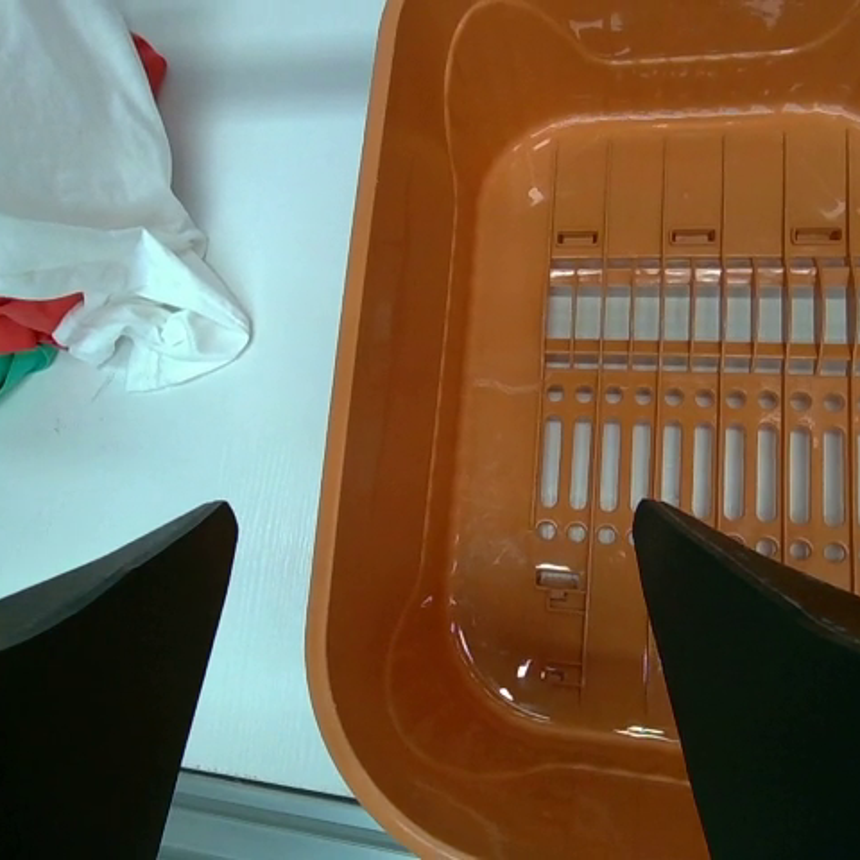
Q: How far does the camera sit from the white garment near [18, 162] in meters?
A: 0.354m
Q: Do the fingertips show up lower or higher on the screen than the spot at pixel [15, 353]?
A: lower
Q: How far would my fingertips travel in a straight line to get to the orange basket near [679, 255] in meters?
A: 0.305m
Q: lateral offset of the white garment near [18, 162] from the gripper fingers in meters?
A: 0.213m to the left
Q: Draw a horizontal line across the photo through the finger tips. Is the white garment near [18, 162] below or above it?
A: above
